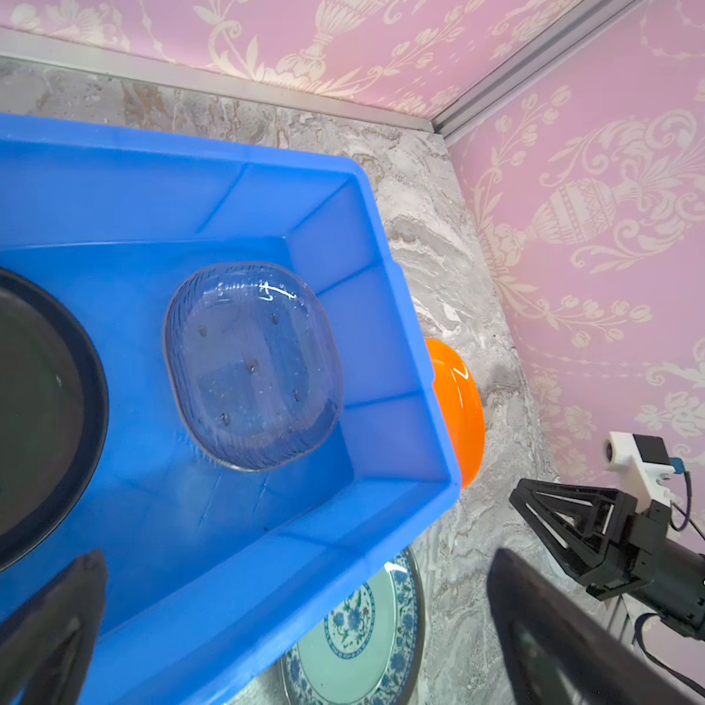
1. Which of the image's two halves, right or left, should you print if you want the part of the blue plastic bin at [98, 209] out of the print?
right
2. Would the blue plastic bin at [98, 209] be left of centre in a horizontally flipped copy of this image?
no
